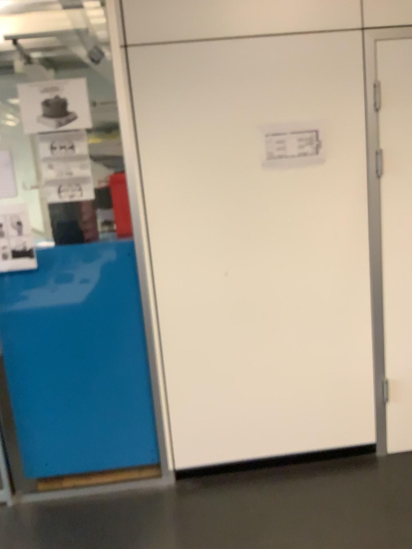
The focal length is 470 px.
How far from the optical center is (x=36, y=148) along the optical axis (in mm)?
2080

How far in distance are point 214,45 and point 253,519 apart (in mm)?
2093

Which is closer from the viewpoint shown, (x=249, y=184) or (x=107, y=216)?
(x=249, y=184)

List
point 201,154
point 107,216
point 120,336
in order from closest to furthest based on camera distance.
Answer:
1. point 201,154
2. point 120,336
3. point 107,216

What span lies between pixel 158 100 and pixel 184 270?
0.77 m

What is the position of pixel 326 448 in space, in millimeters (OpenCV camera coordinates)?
(624, 917, 2438)

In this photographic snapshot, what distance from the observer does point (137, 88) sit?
2.06 metres

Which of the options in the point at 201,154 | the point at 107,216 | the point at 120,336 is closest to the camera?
the point at 201,154

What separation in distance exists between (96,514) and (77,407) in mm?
500

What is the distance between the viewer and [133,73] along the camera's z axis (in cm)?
204

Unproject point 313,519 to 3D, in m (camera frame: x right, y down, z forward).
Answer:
(0.46, 1.07, 2.02)

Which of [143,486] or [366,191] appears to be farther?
[143,486]

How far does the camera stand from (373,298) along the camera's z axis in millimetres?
2303

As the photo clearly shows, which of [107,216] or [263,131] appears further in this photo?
[107,216]

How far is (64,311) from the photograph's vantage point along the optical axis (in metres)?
2.23

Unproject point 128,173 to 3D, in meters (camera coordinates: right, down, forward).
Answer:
(-0.36, -0.45, 2.13)

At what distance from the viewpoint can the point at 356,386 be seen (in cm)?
238

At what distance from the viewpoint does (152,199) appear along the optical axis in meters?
2.14

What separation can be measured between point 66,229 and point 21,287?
1.14 ft

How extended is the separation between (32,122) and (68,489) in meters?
1.79

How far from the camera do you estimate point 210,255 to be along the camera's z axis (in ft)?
7.25

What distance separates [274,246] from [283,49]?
885 millimetres

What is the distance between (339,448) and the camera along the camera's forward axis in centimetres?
244
